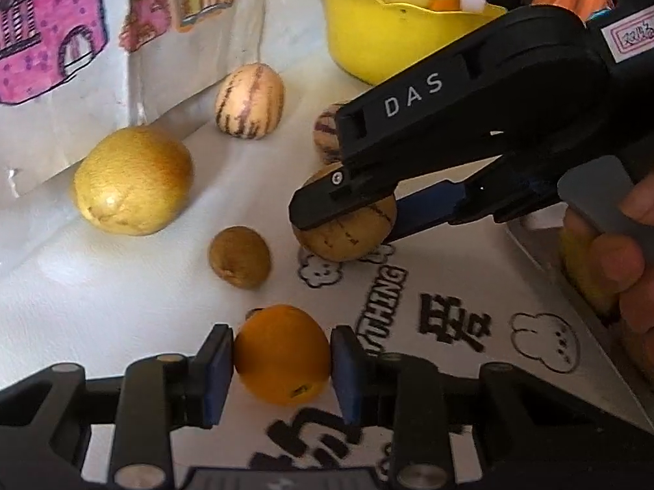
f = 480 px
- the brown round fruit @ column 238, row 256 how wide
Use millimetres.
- approx. 29 mm
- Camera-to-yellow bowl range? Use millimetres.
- approx. 393 mm
